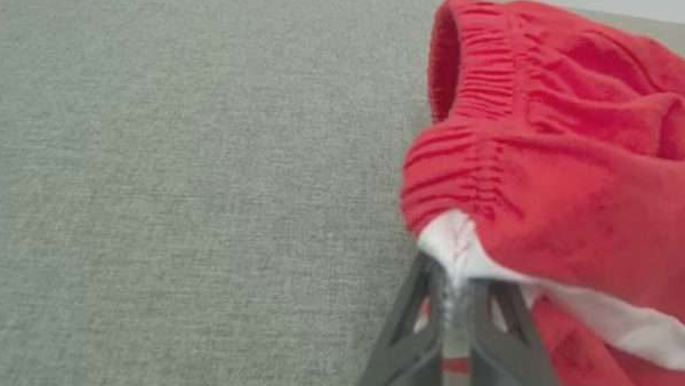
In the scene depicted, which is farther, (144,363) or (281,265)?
(281,265)

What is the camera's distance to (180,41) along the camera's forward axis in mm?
277

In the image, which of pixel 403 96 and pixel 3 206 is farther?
pixel 403 96

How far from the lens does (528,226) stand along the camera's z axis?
89mm

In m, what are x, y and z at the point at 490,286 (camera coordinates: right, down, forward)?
(0.024, 0.015, 0.088)

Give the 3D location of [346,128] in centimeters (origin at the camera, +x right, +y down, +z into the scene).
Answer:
(0.3, -2.5, 22.4)

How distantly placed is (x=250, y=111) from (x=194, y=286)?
88 mm

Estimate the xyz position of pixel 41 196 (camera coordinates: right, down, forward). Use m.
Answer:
(-0.093, 0.002, 0.193)

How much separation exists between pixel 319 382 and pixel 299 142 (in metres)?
0.10

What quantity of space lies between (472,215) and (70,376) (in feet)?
0.37

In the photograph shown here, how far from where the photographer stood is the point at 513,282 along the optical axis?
3.49 inches

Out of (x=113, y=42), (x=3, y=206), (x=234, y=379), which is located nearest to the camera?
(x=234, y=379)

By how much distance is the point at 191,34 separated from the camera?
0.933ft

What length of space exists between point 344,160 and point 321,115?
30 millimetres

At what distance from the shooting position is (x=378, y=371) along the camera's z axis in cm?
7.5

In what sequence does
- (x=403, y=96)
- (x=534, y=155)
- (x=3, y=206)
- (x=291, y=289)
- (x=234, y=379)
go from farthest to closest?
(x=403, y=96), (x=3, y=206), (x=291, y=289), (x=234, y=379), (x=534, y=155)

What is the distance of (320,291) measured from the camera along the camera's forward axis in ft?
0.54

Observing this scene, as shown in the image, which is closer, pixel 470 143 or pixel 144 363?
pixel 470 143

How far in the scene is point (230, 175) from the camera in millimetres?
201

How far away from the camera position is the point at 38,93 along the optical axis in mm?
240

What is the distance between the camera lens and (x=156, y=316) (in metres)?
0.16

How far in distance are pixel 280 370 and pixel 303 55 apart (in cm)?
16.7

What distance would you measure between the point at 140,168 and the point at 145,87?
54 millimetres
